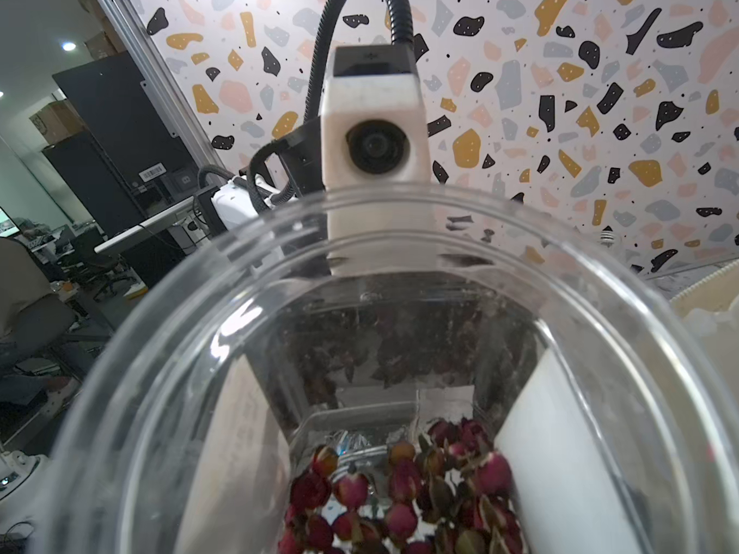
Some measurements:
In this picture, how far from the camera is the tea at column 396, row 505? Roughly 0.097 m from the viewpoint.
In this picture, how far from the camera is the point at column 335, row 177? Roughly 0.107 m from the viewpoint.
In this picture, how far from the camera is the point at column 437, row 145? Roughly 0.675 m from the viewpoint.
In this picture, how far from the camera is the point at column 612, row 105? Roughly 0.576 m from the viewpoint.
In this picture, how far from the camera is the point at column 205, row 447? Roughly 0.071 m from the viewpoint.
